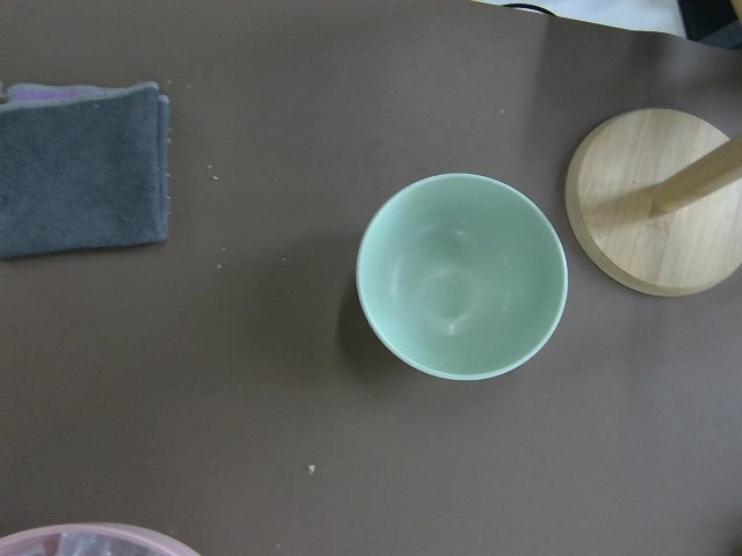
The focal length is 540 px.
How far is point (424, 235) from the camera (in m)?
0.381
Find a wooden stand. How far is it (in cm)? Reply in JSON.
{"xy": [653, 191], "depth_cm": 40.6}
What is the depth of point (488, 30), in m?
0.440
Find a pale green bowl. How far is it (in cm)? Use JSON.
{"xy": [462, 269], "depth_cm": 38.8}
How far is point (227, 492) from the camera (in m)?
0.358
